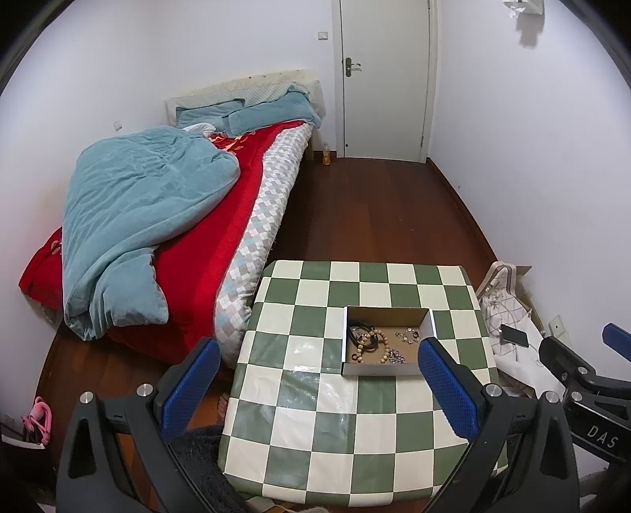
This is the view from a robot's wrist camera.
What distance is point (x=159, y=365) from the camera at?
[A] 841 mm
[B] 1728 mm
[A] 841 mm

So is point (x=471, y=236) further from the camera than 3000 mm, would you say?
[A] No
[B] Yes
[A] No

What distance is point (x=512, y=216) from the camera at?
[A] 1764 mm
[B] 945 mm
[B] 945 mm

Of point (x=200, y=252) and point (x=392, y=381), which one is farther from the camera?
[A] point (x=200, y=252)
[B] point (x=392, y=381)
[A] point (x=200, y=252)

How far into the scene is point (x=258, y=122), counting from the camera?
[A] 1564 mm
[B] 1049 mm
[A] 1564 mm

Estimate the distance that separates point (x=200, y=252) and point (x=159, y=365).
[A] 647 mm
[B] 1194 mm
[A] 647 mm

